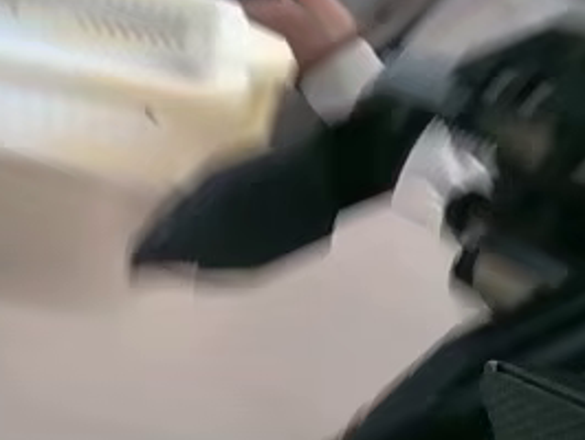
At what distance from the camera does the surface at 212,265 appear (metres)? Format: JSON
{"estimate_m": 0.190}
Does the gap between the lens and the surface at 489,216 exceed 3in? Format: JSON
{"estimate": true}
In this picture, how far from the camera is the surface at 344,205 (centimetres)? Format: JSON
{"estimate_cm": 21.7}
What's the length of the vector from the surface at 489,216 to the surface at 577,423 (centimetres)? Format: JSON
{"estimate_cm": 11.4}
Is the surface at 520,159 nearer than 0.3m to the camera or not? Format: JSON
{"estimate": true}
